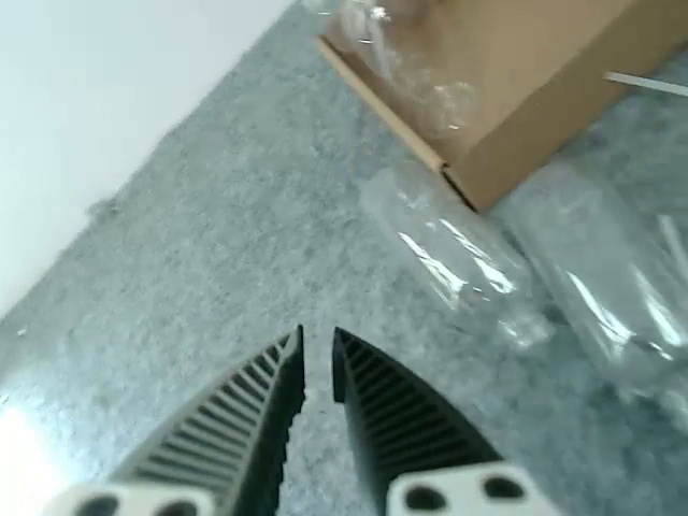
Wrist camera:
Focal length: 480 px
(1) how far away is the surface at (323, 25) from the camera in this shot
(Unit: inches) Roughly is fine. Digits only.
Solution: 16
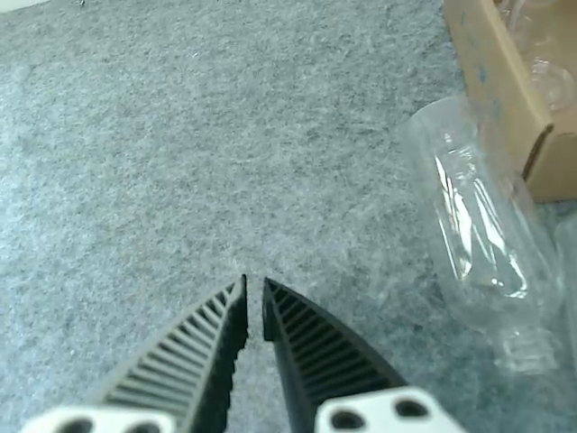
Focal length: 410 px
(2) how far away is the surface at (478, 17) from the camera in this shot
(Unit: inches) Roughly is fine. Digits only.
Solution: 8
